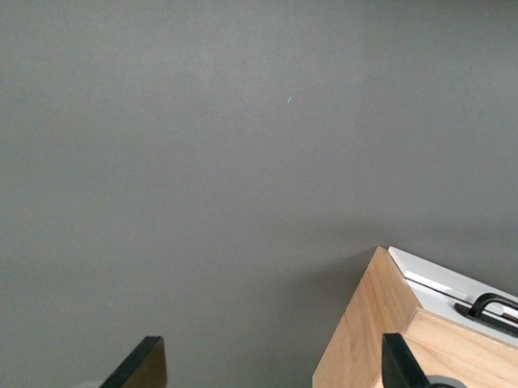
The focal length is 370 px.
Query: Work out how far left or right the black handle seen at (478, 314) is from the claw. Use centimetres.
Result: 21.5 centimetres right
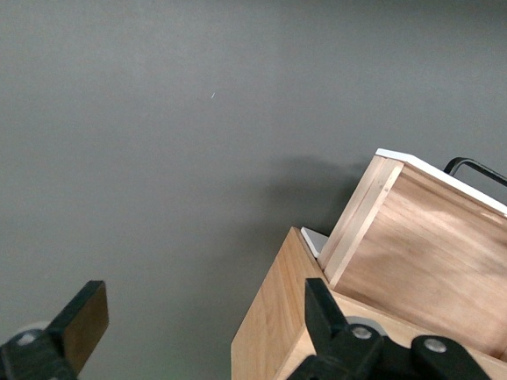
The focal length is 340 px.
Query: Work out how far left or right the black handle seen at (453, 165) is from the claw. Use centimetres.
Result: 28.8 centimetres right
